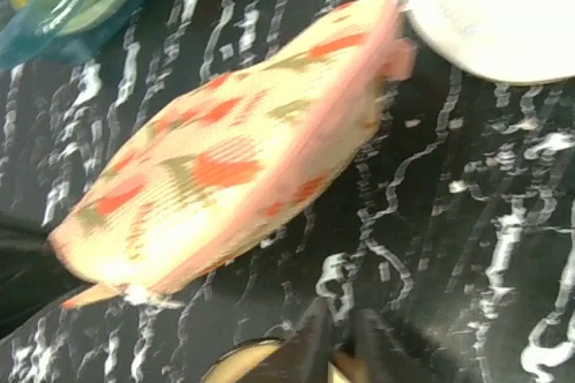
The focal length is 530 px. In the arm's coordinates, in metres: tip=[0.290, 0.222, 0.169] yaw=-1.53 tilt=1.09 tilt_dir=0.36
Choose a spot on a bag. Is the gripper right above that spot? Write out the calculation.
Bag: at (240, 151)
Where the gripper would land: (491, 320)
Offset right in the picture ≈ -0.033 m
Offset up in the picture ≈ 0.053 m
Picture right, in the arm's axes = (cos(yaw), sin(yaw)) = (cos(-1.53), sin(-1.53)) = (0.041, -0.999)
Picture up, in the arm's axes = (-sin(yaw), cos(yaw)) = (0.999, 0.041)
Move = offset right × picture right + offset up × picture up = -0.033 × (0.041, -0.999) + 0.053 × (0.999, 0.041) = (0.052, 0.035) m
Target = tip + move = (0.290, 0.222) + (0.052, 0.035) = (0.342, 0.257) m
Distance to move = √(0.052² + 0.035²) = 0.063 m
Lined up (within 0.02 m)? 0.063 ≥ 0.02, so no
